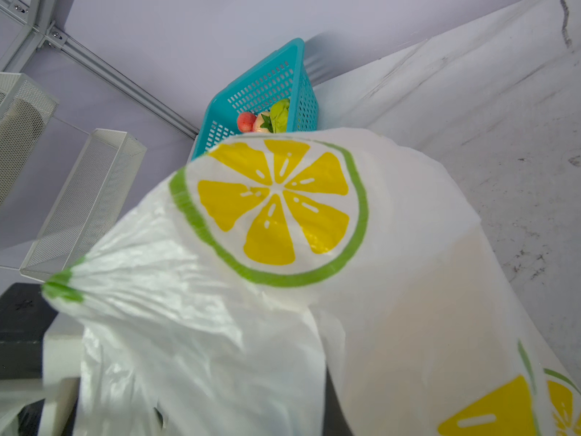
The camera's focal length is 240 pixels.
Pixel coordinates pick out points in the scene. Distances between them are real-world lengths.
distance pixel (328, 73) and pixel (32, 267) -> Somewhere around 734 mm.
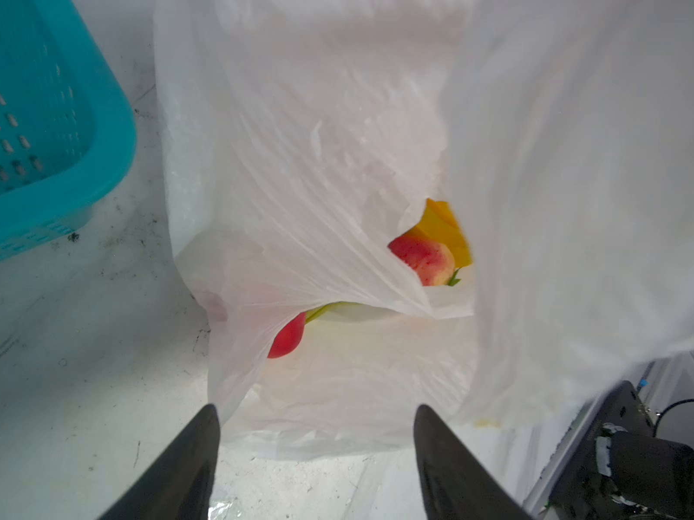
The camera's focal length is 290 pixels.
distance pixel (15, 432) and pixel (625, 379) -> Somewhere around 601 mm.
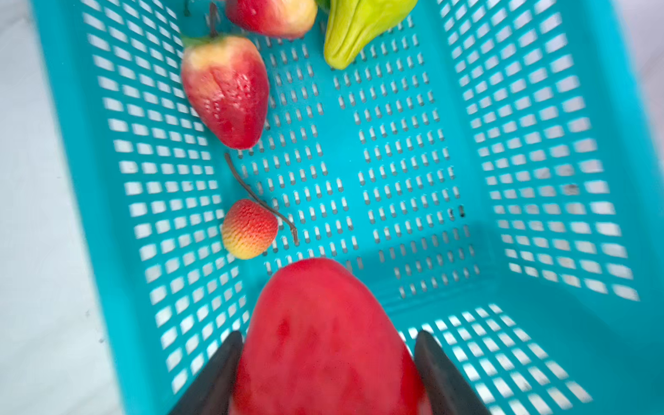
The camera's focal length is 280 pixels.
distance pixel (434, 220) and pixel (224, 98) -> Somewhere around 182 mm.
